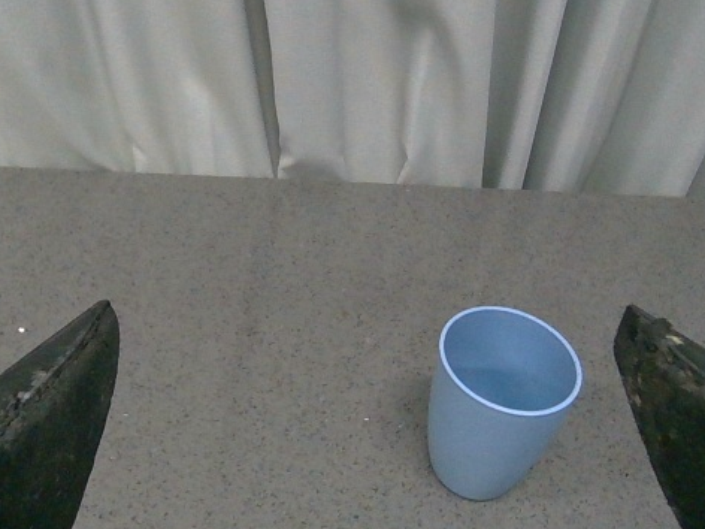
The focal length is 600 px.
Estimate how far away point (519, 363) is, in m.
0.366
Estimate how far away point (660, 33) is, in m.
0.615
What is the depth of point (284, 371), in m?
0.446
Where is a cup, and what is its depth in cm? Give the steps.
Location: (507, 384)
Endpoints: (486, 500), (519, 311)
Span in pixels = √((519 − 486)² + (500 − 311)²) = 192 px
Actual span ≈ 11.9 cm
Depth = focal length × actual span ÷ span in pixels = 600 × 11.9 ÷ 192 = 37.2 cm
